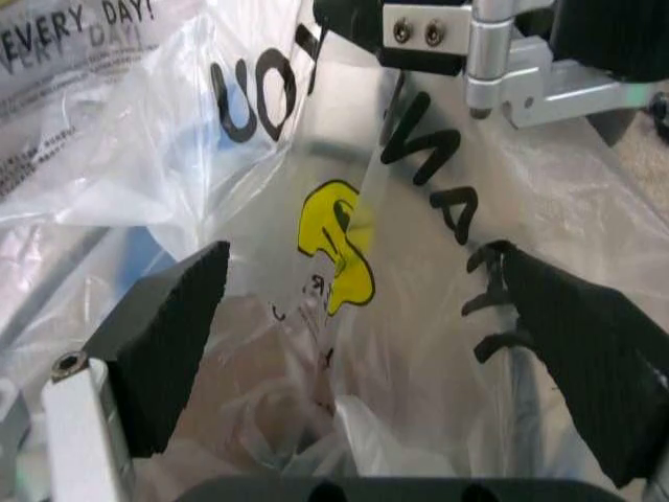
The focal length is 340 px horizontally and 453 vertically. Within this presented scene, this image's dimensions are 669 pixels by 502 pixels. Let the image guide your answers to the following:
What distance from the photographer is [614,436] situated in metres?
0.076

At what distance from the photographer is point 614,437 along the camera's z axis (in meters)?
0.076
